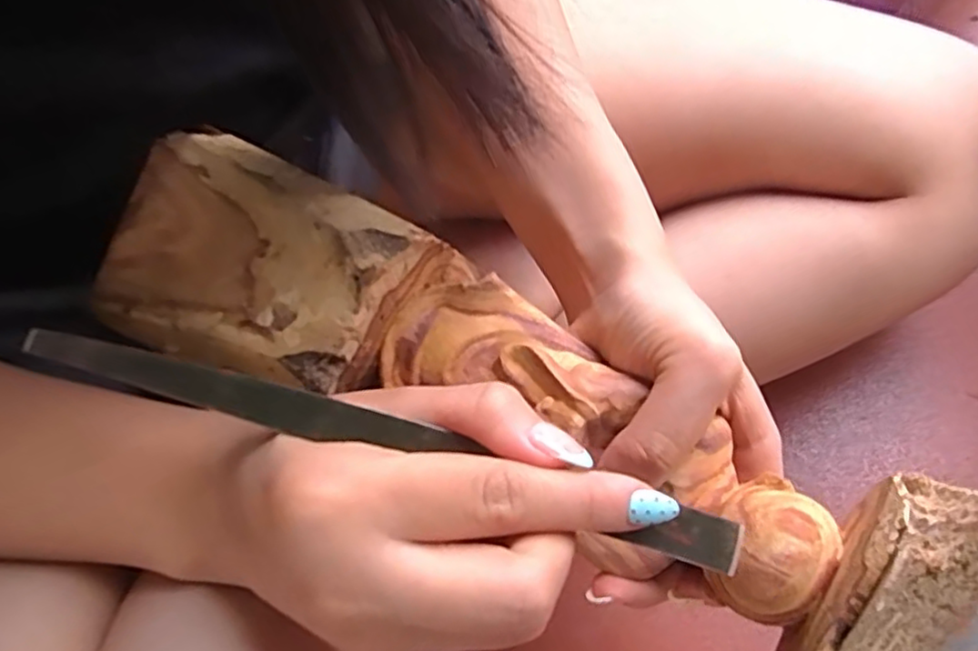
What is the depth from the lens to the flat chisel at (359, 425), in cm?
17.8
